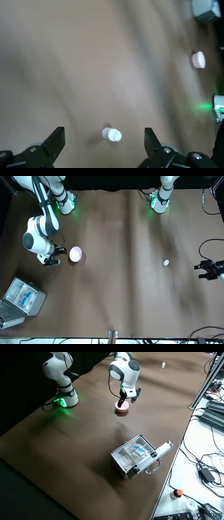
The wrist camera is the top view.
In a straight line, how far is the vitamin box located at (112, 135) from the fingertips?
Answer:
roughly 23.3 centimeters
